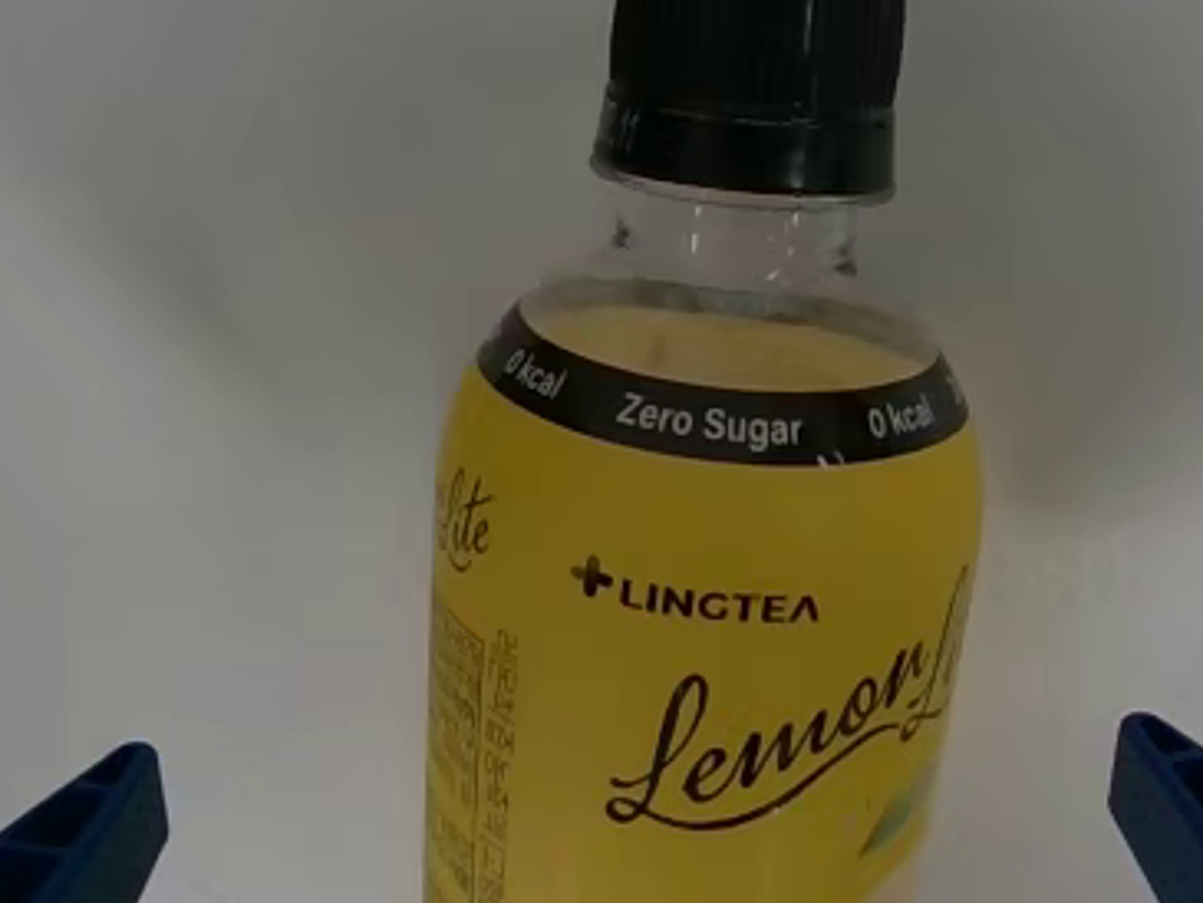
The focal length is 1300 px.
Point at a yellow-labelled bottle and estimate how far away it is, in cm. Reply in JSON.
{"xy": [706, 822], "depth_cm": 13.2}
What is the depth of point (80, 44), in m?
0.193
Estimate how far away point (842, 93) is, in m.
0.128
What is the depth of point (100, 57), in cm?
19.2
